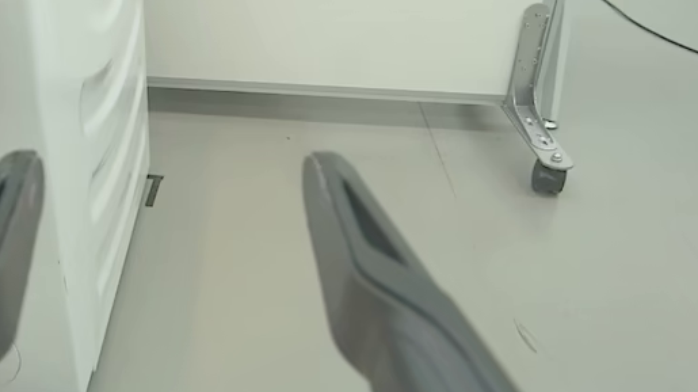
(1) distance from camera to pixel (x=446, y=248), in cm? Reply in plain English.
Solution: The distance between the lens and pixel (x=446, y=248) is 86.7 cm.
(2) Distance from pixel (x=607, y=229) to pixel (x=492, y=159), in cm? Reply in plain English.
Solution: The real-world distance between pixel (x=492, y=159) and pixel (x=607, y=229) is approximately 19.1 cm.
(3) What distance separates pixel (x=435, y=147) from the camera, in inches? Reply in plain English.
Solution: The range from the camera to pixel (x=435, y=147) is 42.7 in.
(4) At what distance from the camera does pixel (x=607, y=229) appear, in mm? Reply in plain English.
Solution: The camera sees pixel (x=607, y=229) at a depth of 940 mm.
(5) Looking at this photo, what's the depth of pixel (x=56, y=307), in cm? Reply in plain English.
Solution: The camera sees pixel (x=56, y=307) at a depth of 48.3 cm.
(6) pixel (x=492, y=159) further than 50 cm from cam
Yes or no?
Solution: Yes
